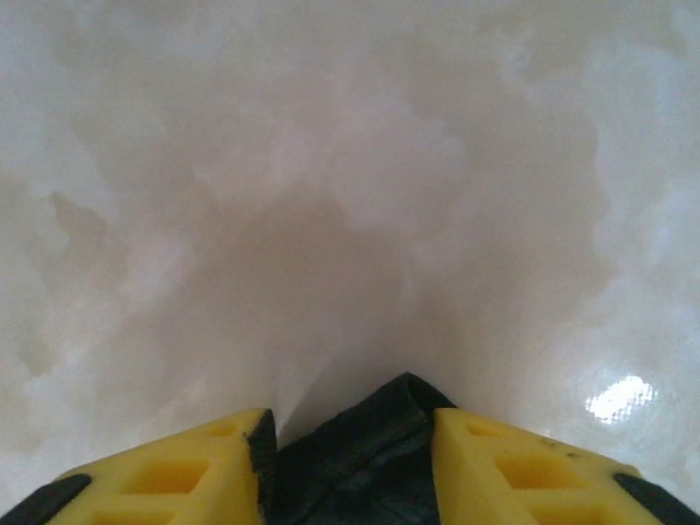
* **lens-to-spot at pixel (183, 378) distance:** 10 centimetres
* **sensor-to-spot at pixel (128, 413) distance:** 10 centimetres
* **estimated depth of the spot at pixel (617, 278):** 9 centimetres
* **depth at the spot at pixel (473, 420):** 8 centimetres
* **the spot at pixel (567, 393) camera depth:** 9 centimetres
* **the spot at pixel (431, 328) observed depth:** 9 centimetres
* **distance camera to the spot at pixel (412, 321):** 9 centimetres
